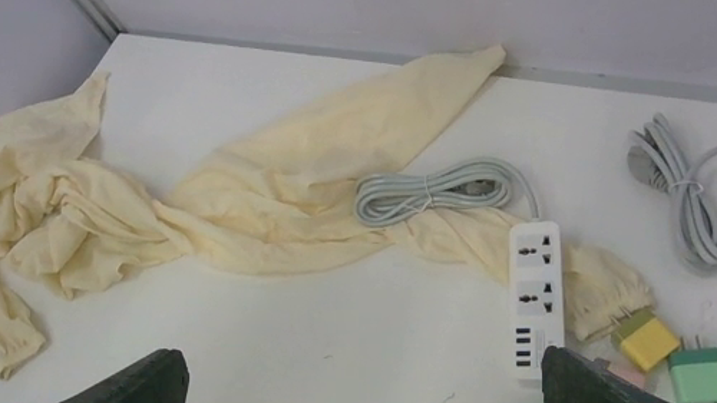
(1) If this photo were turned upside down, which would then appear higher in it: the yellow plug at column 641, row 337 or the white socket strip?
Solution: the yellow plug
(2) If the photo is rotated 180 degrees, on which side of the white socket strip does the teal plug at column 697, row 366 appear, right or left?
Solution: left
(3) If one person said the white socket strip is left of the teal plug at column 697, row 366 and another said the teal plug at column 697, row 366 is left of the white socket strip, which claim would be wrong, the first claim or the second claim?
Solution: the second claim
